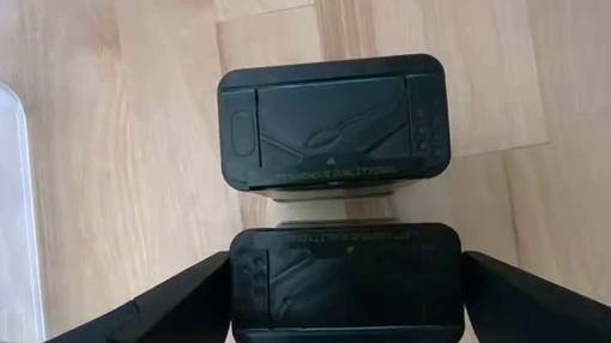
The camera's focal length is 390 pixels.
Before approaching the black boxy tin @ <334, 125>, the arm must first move 0.4 cm left and 4.2 cm up.
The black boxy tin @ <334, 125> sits 9.2 cm from the camera.
